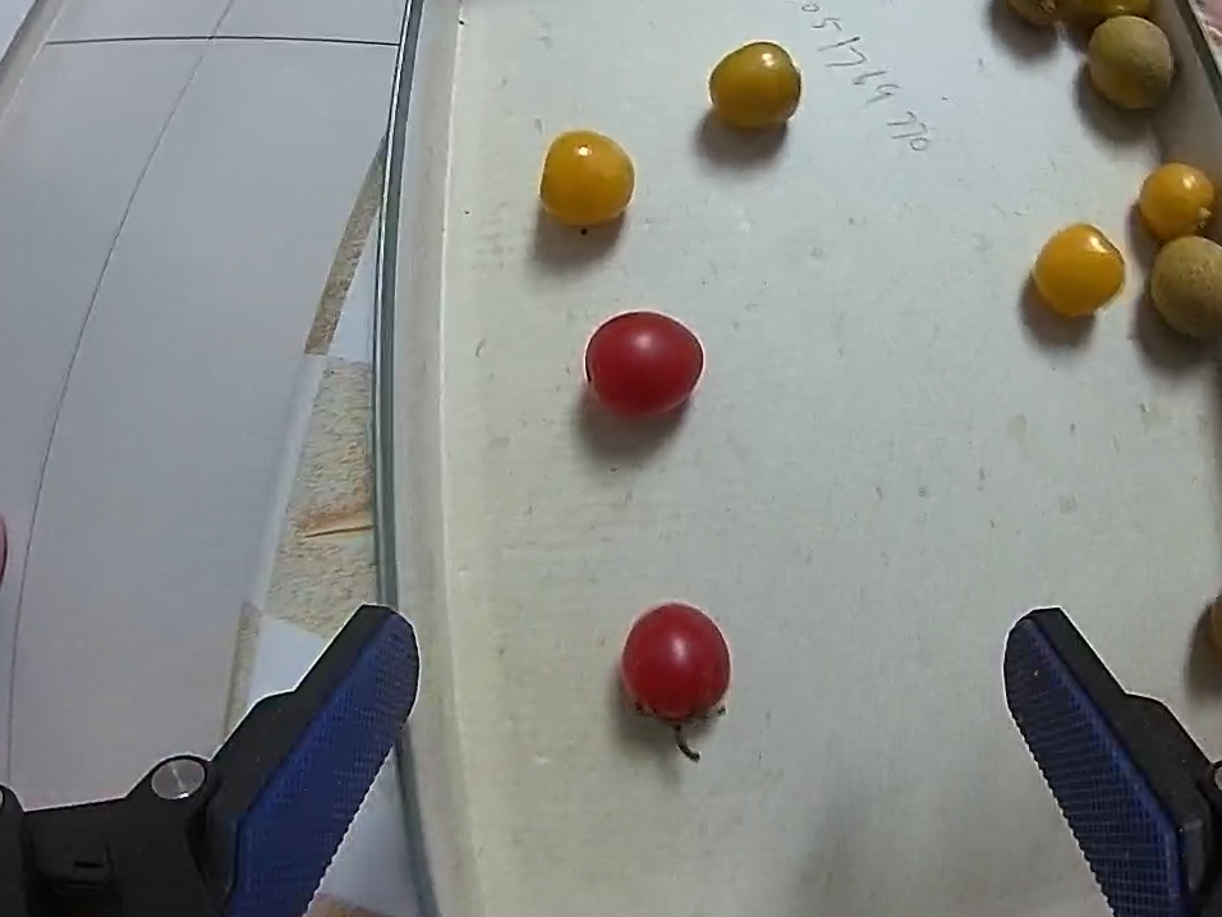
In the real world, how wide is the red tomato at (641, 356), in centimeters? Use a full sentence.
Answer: The physical width of the red tomato at (641, 356) comes out to 2.4cm.
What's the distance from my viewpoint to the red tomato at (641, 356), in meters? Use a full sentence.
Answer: The range from the camera to the red tomato at (641, 356) is 0.157m.
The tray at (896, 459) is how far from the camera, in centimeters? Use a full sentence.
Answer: The tray at (896, 459) is at a depth of 17.3cm.
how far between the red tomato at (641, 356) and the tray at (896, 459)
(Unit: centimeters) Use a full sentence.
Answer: The red tomato at (641, 356) and the tray at (896, 459) sit about 6.2cm from each other.
